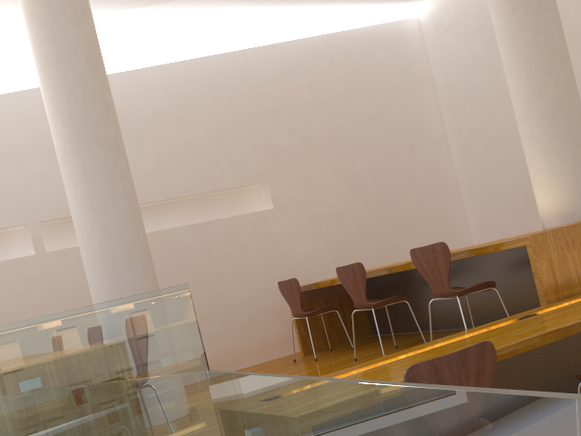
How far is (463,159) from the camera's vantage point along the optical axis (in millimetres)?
8554

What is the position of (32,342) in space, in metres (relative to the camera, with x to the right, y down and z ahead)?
(-0.97, 0.47, 3.06)

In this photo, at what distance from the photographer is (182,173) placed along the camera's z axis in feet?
24.2

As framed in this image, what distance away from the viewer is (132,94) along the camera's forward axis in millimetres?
7321

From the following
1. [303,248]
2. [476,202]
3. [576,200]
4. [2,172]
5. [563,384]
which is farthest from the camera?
[476,202]

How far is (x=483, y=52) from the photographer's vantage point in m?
8.01

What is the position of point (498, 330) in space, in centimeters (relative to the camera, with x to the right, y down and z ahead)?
(96, 52, 364)

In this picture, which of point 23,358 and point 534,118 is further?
point 534,118

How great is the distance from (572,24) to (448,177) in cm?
222

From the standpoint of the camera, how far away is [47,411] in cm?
304

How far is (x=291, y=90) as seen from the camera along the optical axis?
8012 mm

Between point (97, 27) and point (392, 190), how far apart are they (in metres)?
3.23

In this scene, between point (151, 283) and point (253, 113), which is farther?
point (253, 113)

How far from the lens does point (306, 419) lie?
2364mm

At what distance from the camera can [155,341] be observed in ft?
10.8

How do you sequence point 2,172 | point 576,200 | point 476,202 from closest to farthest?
point 576,200, point 2,172, point 476,202

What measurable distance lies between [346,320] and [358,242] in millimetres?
1054

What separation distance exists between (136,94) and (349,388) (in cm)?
573

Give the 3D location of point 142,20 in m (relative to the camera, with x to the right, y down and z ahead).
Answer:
(-1.30, -1.75, 7.36)

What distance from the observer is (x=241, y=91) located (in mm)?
7782

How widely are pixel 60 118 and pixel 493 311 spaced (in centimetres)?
323

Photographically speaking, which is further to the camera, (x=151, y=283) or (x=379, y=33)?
(x=379, y=33)

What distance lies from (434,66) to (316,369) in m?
4.20
